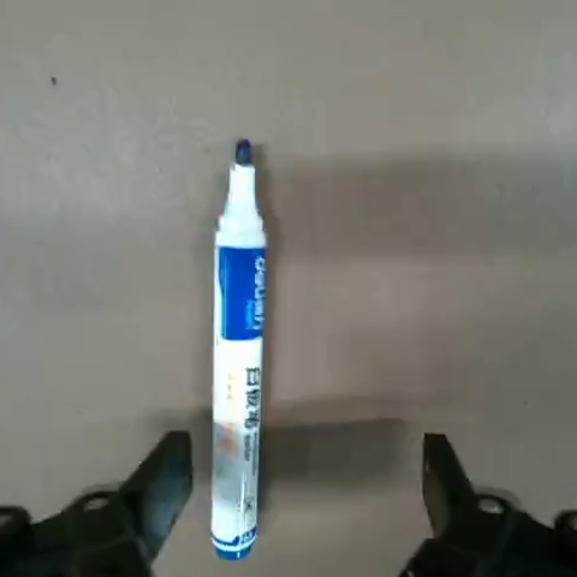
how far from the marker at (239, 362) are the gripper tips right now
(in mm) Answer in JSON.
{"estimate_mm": 38}
